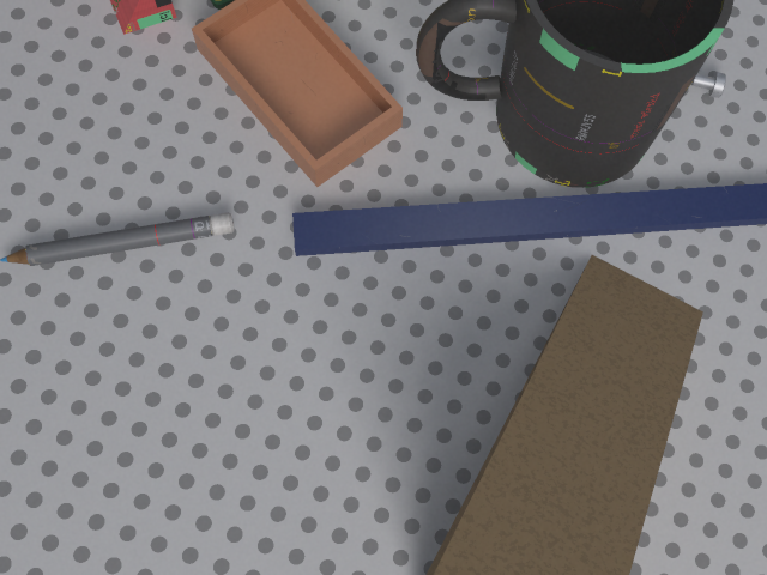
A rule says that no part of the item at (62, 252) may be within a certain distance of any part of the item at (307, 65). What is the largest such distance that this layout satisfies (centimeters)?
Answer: Around 4 cm
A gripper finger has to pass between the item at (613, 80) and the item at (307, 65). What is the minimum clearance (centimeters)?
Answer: Around 2 cm
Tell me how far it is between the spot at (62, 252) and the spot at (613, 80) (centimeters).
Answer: Around 23 cm
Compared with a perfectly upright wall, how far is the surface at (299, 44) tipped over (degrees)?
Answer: Around 90 deg
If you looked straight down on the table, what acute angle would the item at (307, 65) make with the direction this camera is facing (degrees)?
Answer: Around 41 deg
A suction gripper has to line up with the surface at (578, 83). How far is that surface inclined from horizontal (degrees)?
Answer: Around 89 deg
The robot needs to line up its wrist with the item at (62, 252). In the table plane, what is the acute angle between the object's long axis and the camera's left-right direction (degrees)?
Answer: Around 11 deg
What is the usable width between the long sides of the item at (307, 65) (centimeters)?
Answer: Around 4 cm
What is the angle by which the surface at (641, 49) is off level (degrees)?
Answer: Around 88 deg
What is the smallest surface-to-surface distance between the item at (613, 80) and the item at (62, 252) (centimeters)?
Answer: Around 10 cm
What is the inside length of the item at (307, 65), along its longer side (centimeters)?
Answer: Around 8 cm
